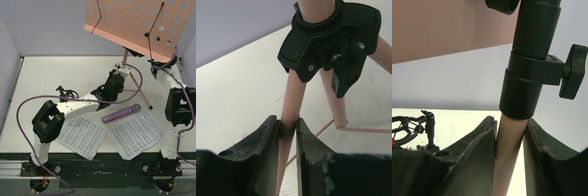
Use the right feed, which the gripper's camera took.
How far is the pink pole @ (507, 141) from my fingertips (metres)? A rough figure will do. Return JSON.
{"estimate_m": 0.03}

